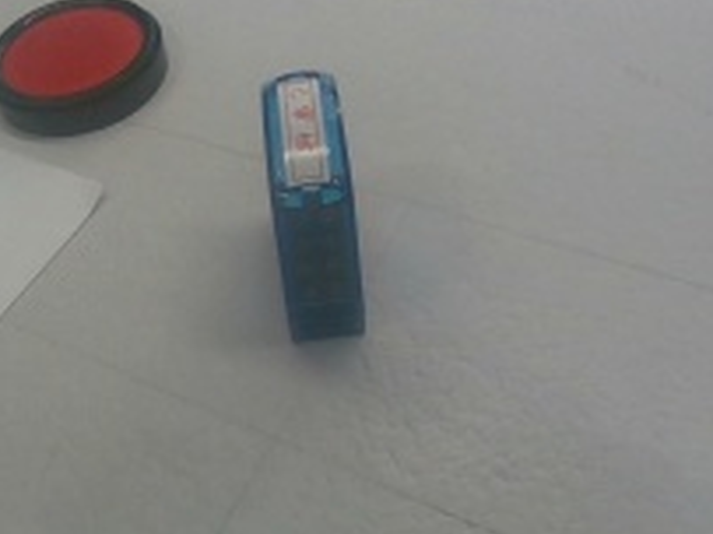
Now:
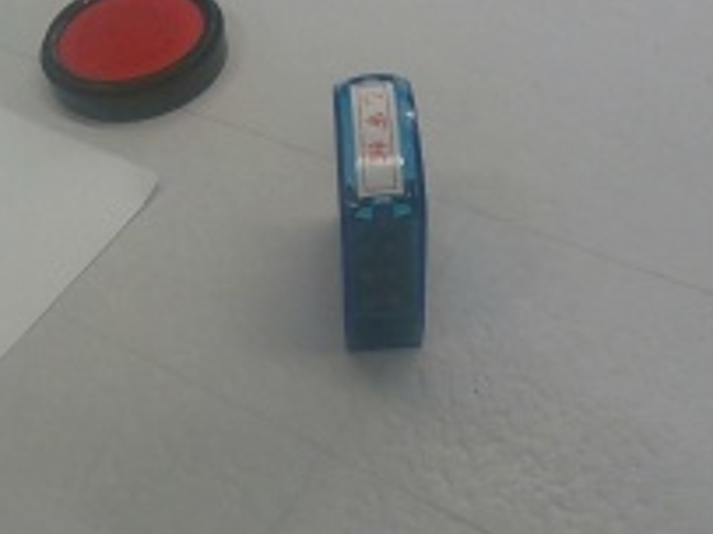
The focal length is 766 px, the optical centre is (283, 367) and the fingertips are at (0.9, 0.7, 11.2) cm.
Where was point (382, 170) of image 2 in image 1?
[309, 160]
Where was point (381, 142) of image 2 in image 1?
[307, 133]
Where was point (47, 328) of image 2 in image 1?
out of view
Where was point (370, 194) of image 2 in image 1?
[298, 184]
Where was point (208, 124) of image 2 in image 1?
[151, 134]
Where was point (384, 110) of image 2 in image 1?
[309, 103]
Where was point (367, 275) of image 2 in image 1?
[306, 268]
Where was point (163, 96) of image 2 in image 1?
[106, 109]
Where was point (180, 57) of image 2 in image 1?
[120, 71]
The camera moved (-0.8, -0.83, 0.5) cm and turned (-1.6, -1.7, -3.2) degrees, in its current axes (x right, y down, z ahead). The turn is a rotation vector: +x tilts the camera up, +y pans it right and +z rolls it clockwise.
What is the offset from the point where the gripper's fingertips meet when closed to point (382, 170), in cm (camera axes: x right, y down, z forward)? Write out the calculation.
Match in image 1: (309, 160)
Lens distortion: small
Without the rotation = (309, 160) rotated by (1.6, 1.7, 3.2) degrees = (344, 139)
Parallax in x = 344 − 382 = -38 px
Pixels from centre = 344 − 283 = 61 px
Depth = (focal length × move right − pixels from centre × move ahead) / parallax = (766 × (-0.8) − 61 × 0.5) / (-38) = (-612.8 − 30.5) / (-38) = -643.3 / (-38) = 16.9 cm
Right of the camera = (x − centre x) × depth / focal length = (382 − 283) × 16.9 / 766 = 2.2 cm
Down from the camera = (y − centre y) × depth / focal length = (170 − 367) × 16.9 / 766 = -4.3 cm
From the fingertips = (right, down, depth) − fingertips = (2.2, -4.3, 16.9) − (0.9, 0.7, 11.2) = (1.3, -5.0, 5.7) cm
Between the fingers? no
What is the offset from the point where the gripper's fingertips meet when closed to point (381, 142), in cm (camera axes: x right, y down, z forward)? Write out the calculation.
Match in image 1: (307, 133)
Lens distortion: small
Without the rotation = (307, 133) rotated by (1.6, 1.7, 3.2) degrees = (344, 111)
Parallax in x = 344 − 381 = -37 px
Pixels from centre = 344 − 283 = 61 px
Depth = (focal length × move right − pixels from centre × move ahead) / parallax = (766 × (-0.8) − 61 × 0.5) / (-37) = (-612.8 − 30.5) / (-37) = -643.3 / (-37) = 17.4 cm
Right of the camera = (x − centre x) × depth / focal length = (381 − 283) × 17.4 / 766 = 2.2 cm
Down from the camera = (y − centre y) × depth / focal length = (142 − 367) × 17.4 / 766 = -5.1 cm
From the fingertips = (right, down, depth) − fingertips = (2.2, -5.1, 17.4) − (0.9, 0.7, 11.2) = (1.3, -5.8, 6.2) cm
Between the fingers? no
